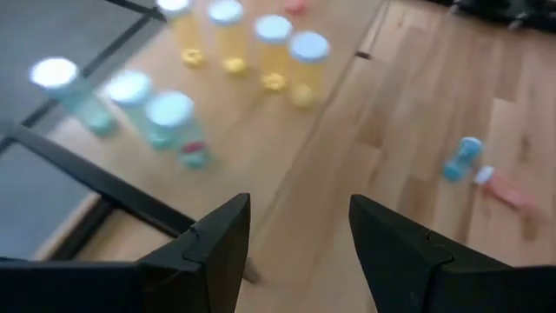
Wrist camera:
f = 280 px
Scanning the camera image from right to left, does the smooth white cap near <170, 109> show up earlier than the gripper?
No
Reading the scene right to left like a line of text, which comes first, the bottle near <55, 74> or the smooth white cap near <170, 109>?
The smooth white cap
